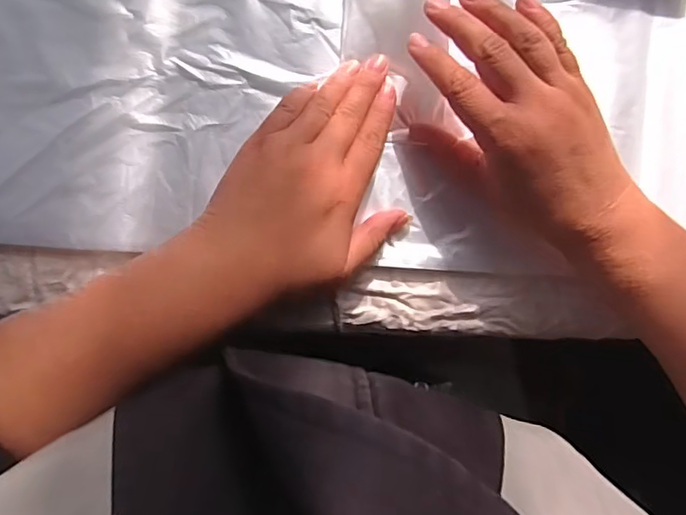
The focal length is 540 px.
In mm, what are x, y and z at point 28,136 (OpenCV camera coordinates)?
(-174, -68, 284)

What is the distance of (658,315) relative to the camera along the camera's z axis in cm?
27.9

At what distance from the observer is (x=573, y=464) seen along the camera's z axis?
27.0 cm

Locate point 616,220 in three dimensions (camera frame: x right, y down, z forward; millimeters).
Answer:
(136, -21, 277)

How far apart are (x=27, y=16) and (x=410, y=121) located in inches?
8.93

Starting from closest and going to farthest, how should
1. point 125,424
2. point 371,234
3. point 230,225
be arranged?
point 125,424
point 230,225
point 371,234

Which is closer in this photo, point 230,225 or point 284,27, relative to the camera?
point 230,225

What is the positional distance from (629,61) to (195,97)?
10.43 inches

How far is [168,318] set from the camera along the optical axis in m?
0.247

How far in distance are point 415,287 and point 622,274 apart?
107mm

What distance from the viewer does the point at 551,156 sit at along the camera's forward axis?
0.263 meters

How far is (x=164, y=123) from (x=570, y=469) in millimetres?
266

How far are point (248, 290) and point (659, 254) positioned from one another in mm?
202

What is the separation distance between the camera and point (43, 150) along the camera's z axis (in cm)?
28.7

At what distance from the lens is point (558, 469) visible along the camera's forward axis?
0.867ft

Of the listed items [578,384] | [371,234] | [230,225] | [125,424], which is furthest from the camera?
[578,384]

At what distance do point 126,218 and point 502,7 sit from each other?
0.753 feet

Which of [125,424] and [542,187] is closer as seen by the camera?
[125,424]

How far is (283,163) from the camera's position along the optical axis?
0.267 m

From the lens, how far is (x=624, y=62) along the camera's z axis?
1.070ft

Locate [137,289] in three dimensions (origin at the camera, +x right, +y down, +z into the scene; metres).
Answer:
(-0.093, 0.013, 0.243)

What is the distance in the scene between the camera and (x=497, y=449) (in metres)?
0.252

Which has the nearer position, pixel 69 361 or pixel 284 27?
pixel 69 361
